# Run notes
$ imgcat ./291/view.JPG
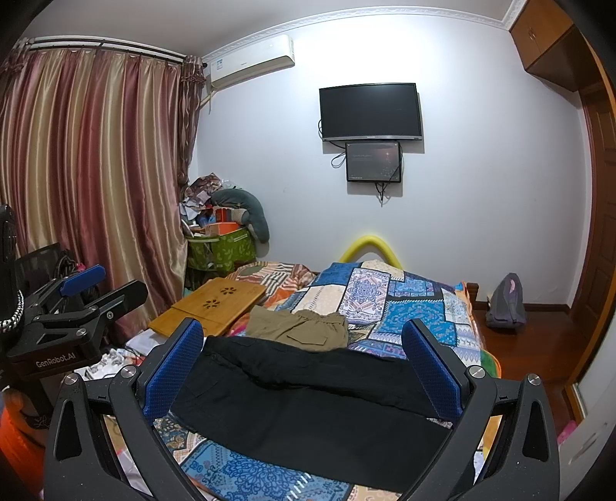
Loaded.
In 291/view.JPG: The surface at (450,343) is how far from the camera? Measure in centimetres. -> Measured from the camera, the surface at (450,343) is 52.6 cm away.
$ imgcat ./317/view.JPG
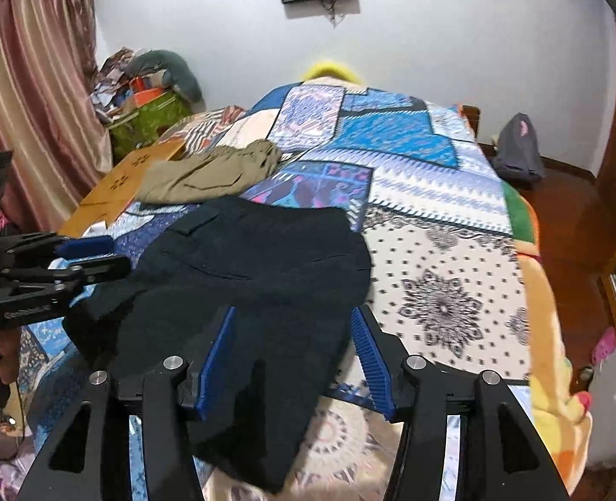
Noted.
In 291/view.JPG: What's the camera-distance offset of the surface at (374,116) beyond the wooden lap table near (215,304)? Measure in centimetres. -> From the camera, the surface at (374,116) is more distant than the wooden lap table near (215,304) by 40.3 cm.
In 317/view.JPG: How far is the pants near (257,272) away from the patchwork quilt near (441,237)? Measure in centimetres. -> The straight-line distance between the pants near (257,272) and the patchwork quilt near (441,237) is 23.8 cm.
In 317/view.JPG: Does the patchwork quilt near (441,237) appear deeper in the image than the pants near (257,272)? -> Yes.
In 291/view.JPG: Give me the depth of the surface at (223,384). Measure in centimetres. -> Measured from the camera, the surface at (223,384) is 44.3 cm away.
